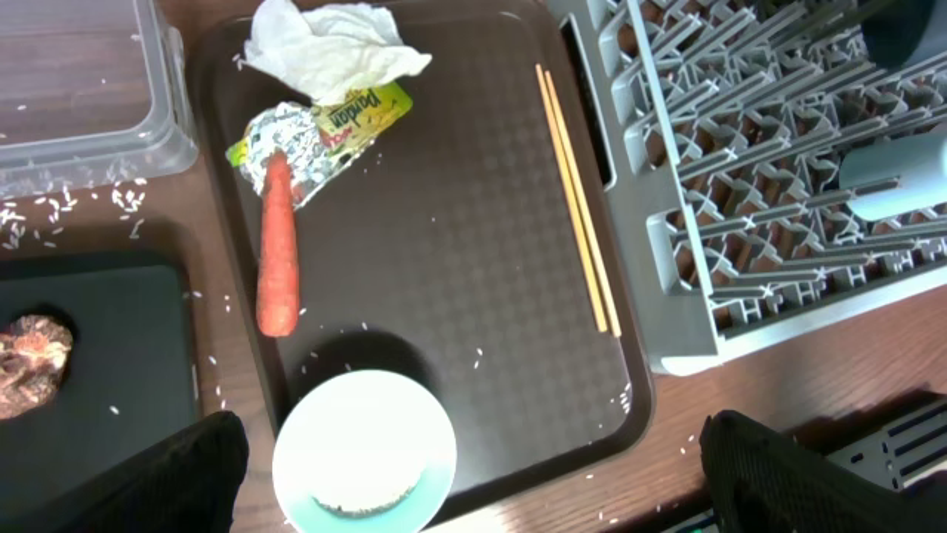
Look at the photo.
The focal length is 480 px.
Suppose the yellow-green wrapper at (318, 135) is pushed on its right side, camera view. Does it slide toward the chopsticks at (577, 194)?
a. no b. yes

a. no

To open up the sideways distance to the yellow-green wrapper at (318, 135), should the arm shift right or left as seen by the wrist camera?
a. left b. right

b. right

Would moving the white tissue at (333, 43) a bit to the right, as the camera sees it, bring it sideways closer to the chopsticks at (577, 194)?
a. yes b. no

a. yes

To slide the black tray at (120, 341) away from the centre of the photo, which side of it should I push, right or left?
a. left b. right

b. right

